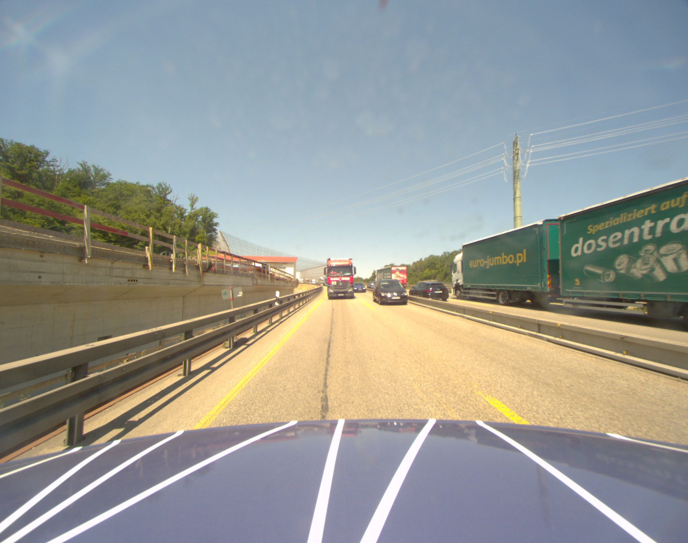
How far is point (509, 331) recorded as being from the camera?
770 centimetres

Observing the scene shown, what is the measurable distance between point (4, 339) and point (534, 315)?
1761 centimetres

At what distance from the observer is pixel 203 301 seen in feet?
56.8

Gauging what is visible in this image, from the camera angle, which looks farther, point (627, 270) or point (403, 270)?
point (403, 270)

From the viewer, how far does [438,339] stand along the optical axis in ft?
24.9

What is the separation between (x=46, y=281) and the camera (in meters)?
6.87

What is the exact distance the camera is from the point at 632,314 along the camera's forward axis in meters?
9.31

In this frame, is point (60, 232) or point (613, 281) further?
point (60, 232)

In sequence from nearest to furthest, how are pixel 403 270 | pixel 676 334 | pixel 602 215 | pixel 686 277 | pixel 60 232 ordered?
pixel 686 277, pixel 676 334, pixel 602 215, pixel 403 270, pixel 60 232

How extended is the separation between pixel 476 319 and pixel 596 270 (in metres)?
4.34

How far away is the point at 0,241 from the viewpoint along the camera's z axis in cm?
598

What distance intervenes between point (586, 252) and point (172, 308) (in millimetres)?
18304

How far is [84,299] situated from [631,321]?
18.8 m

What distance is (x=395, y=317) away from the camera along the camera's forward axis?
40.3 feet

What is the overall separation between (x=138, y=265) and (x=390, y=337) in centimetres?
978

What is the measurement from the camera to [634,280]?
8.17 metres

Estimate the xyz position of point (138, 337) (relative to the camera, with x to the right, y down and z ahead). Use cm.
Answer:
(-889, 287, 1139)

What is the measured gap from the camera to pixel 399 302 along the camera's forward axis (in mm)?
18695

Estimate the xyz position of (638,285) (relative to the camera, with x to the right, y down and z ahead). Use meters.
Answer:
(8.76, 0.45, 8.05)

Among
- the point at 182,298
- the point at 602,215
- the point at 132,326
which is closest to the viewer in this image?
the point at 602,215

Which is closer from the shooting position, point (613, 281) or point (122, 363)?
point (122, 363)

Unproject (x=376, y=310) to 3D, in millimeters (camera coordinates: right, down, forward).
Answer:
(1908, 2297, 15639)

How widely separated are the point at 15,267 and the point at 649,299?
649 inches
